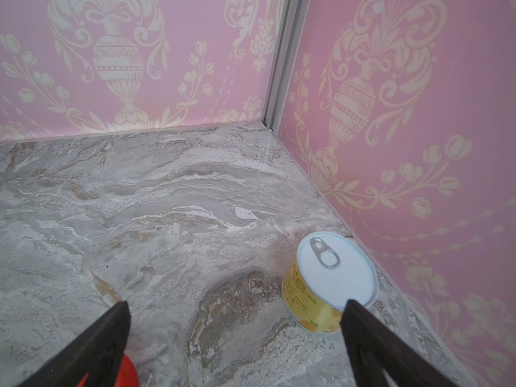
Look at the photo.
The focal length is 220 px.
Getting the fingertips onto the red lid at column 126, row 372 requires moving eight centimetres left, eleven centimetres down and three centimetres forward.
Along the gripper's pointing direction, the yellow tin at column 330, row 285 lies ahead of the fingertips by eight centimetres.
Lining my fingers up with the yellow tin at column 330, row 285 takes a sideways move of nine centimetres right.
